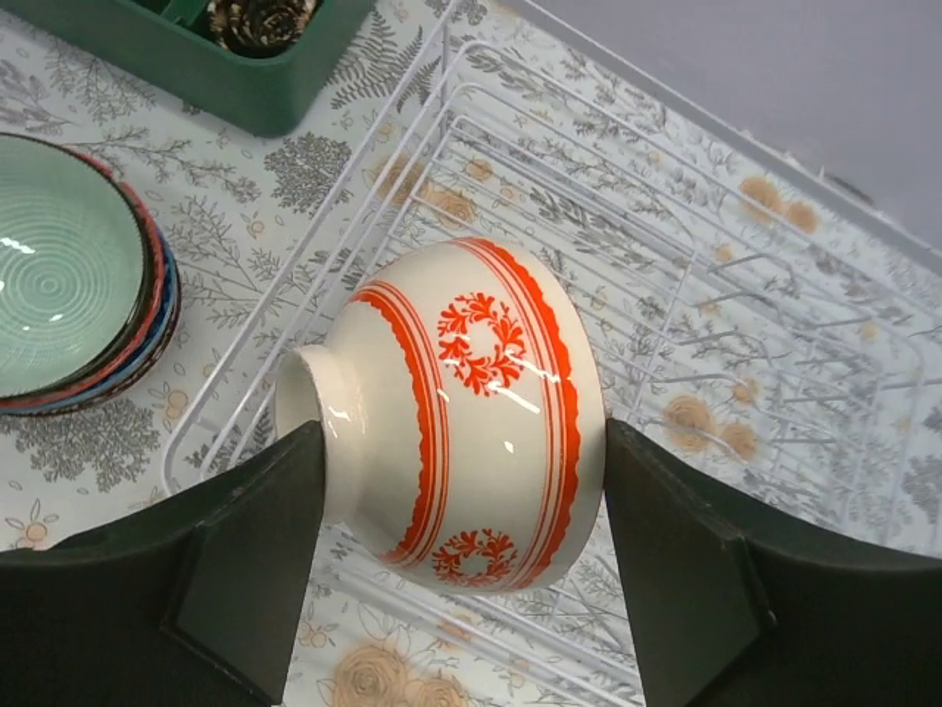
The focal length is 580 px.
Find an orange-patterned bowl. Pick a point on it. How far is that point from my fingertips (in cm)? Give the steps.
Where the fingertips would meet: at (466, 434), depth ≈ 14.9 cm
Orange-patterned bowl: at (452, 391), depth ≈ 13.3 cm
Ahead = object depth − fingertip depth = 13.3 − 14.9 = -1.6 cm
Right of the fingertips ≈ -0.3 cm
Down from the fingertips ≈ -1.2 cm
Distance = √(ahead² + right² + down²) = √((-1.6)² + (-0.3)² + (-1.2)²) = 2.0 cm
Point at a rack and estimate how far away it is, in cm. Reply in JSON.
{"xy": [760, 345], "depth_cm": 43.3}
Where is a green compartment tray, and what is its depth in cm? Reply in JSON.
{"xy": [158, 40], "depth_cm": 31.3}
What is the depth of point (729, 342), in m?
0.428
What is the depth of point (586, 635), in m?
0.356
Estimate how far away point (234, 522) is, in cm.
9.0
